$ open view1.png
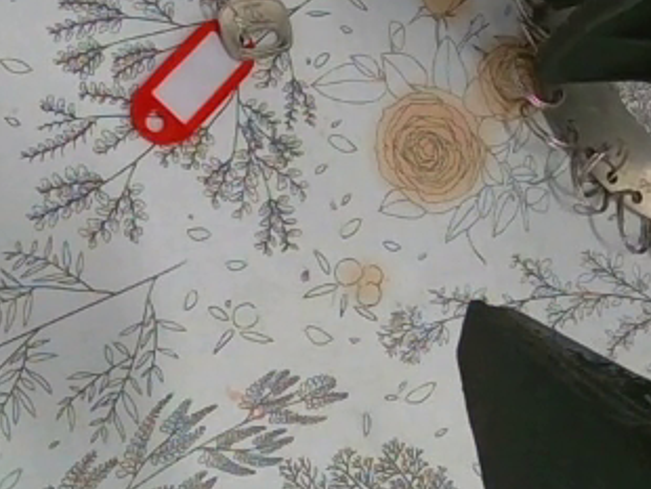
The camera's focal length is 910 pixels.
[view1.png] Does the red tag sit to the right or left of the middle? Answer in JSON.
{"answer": "left"}

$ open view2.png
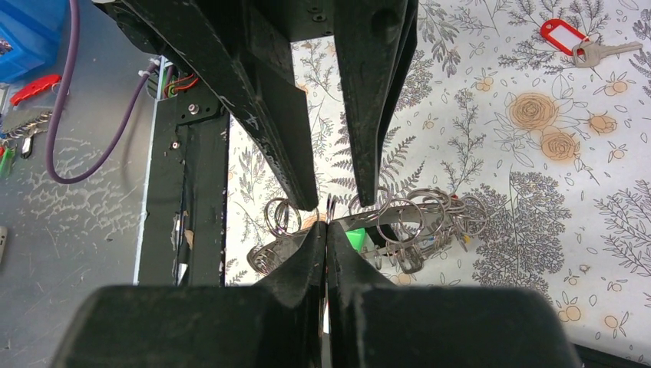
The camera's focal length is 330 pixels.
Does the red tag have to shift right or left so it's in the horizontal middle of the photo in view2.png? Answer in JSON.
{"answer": "left"}

